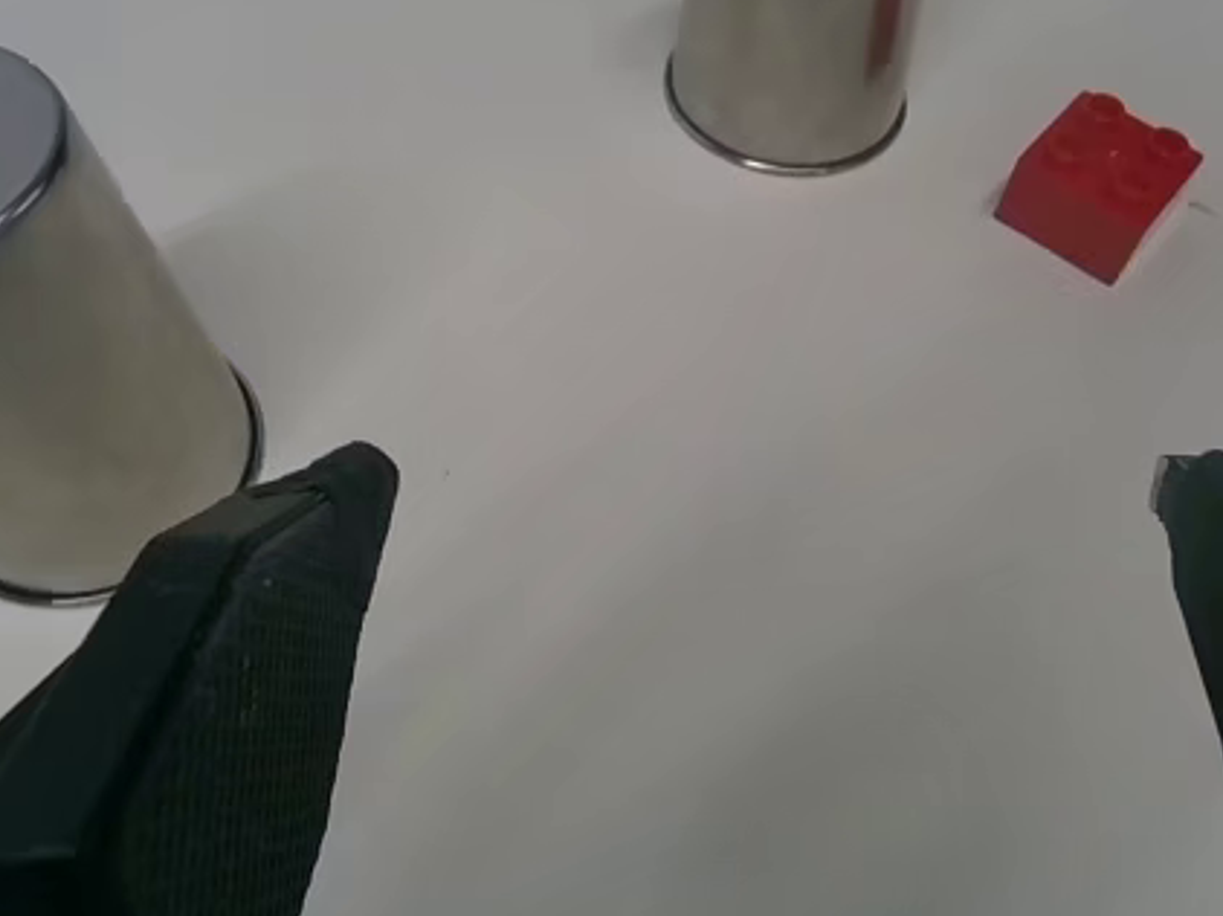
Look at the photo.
| the block at [1102, 178] depth (from camera) (mm) | 253 |
| the block at [1102, 178] real width (mm) | 32 |
